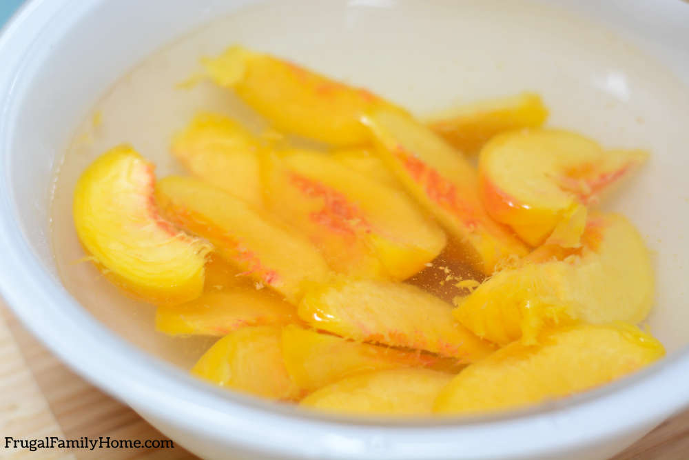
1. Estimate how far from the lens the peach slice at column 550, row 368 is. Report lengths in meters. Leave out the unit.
0.263
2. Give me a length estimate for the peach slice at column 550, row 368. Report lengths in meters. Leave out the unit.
0.060
